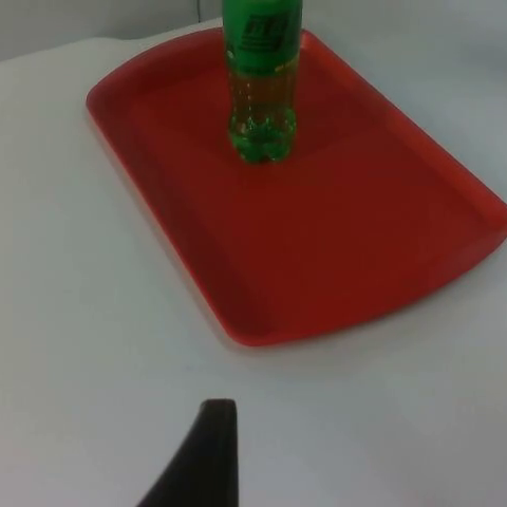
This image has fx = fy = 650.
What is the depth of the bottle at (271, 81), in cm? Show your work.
True span ~ 5.4 cm
Endpoints: (229, 81), (295, 81)
Span in the image = 295 - 229 = 66 px
Depth = focal length * true span / span in the image = 650 * 5.4 / 66 = 53.2 cm
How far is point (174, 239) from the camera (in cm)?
51.5
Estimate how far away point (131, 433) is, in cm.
42.1
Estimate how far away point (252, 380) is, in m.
0.444
